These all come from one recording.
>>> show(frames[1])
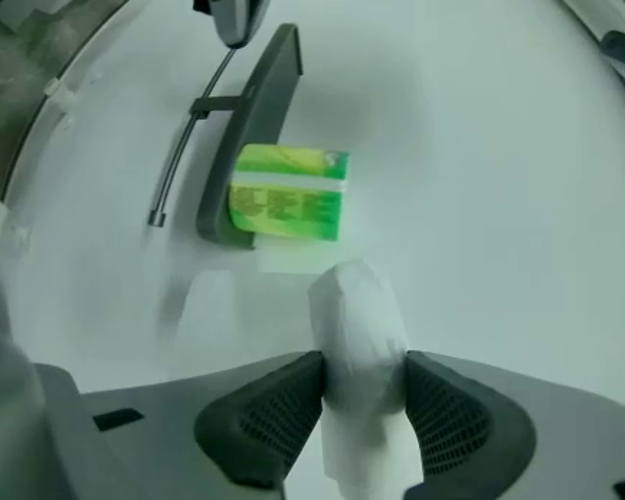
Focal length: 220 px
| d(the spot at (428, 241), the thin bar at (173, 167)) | 30.1 cm. |
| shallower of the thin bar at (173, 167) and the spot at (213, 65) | The thin bar at (173, 167). |
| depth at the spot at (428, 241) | 24.1 cm. |
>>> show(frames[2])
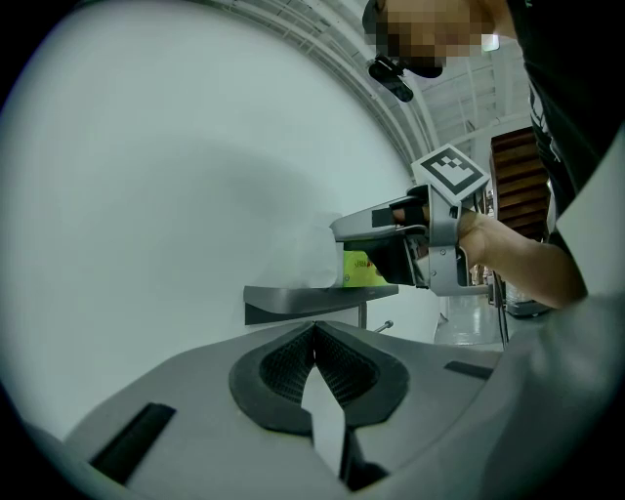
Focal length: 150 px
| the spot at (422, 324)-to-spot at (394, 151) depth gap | 50.8 cm. |
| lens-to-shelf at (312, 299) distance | 12.6 cm. |
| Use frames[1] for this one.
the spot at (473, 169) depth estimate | 24.6 cm. |
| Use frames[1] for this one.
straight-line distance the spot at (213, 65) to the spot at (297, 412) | 51.4 cm. |
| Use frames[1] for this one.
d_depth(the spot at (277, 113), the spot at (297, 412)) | 16.3 cm. |
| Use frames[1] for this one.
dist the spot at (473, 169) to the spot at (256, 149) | 28.7 cm. |
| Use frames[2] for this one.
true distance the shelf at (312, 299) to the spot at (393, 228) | 10.5 cm. |
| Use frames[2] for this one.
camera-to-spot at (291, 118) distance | 29.1 cm. |
